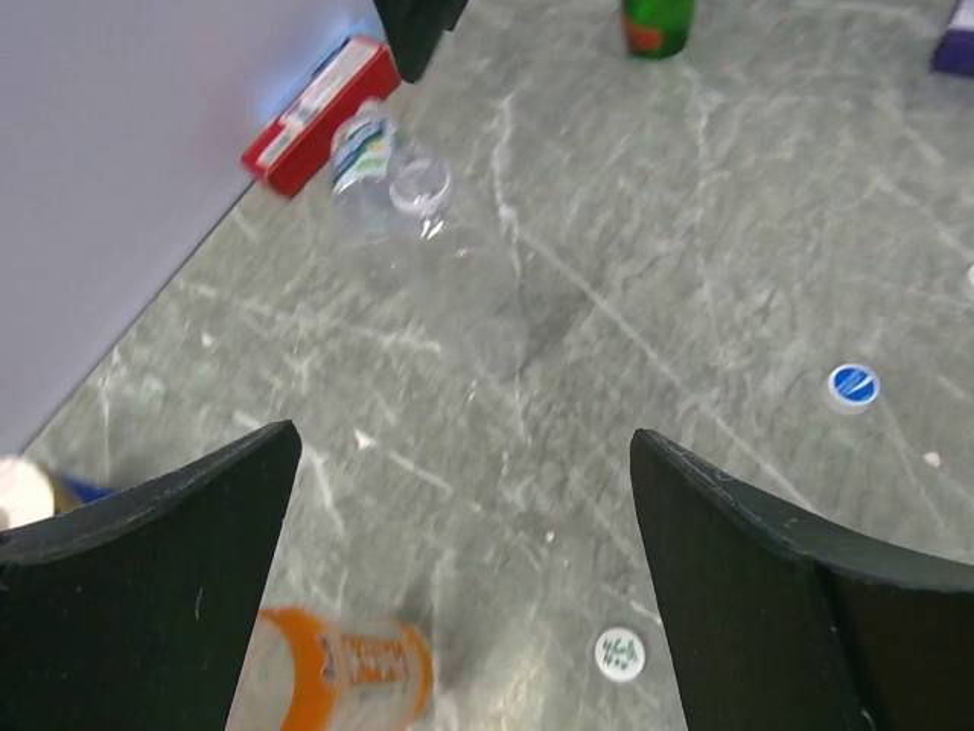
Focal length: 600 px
**In image coordinates, must the red box at pixel (x=320, y=114) move up or down to reach the white cap at pixel (x=615, y=654)?
A) down B) up**
A

**Is the white cap at pixel (x=615, y=654) to the right of the blue cap at pixel (x=853, y=387) or to the left of it, in the image?
A) right B) left**
B

**Ignoring left and right, is the blue cap at pixel (x=853, y=387) up or down from the white cap at pixel (x=615, y=654) in the picture?
A) up B) down**
A

**If the gripper picked up the red box at pixel (x=320, y=114), would it bring it closer to the camera or farther from the camera to place it at the white cap at pixel (x=615, y=654)?
A) farther B) closer**
B

**right or left: where does the red box at pixel (x=320, y=114) have to go to get to the blue cap at pixel (x=853, y=387)?
A) right B) left**
A

